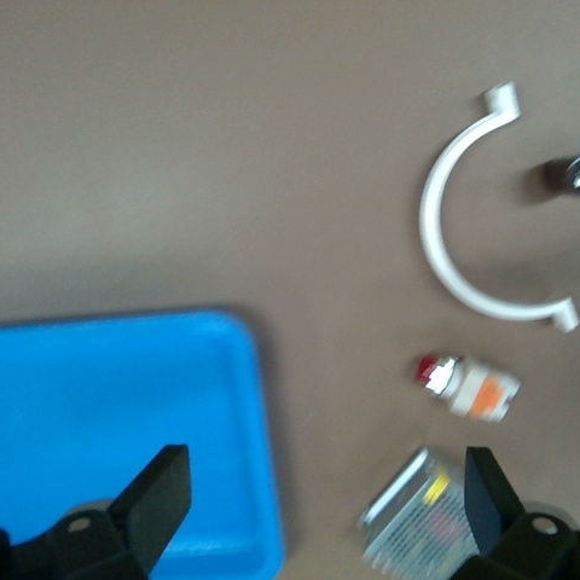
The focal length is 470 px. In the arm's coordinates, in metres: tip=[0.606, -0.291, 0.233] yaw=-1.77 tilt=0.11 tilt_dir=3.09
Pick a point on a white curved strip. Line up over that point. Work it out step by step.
White curved strip: at (502, 97)
Where the gripper would land: (339, 314)
Gap right in the image ≈ 0.122 m
Gap up in the image ≈ 0.165 m
Image right, in the arm's axes = (cos(yaw), sin(yaw)) = (cos(-1.77), sin(-1.77)) = (-0.198, -0.980)
Image up, in the arm's axes = (-sin(yaw), cos(yaw)) = (0.980, -0.198)
Move = gap right · image right + gap up · image up = 0.122 · (-0.198, -0.980) + 0.165 · (0.980, -0.198) = (0.138, -0.152) m
Goal = tip + move = (0.606, -0.291) + (0.138, -0.152) = (0.744, -0.443) m
Length of the move = √(0.138² + (-0.152)²) = 0.205 m
Lined up before the move (within 0.02 m)? 0.205 ≥ 0.02, so no
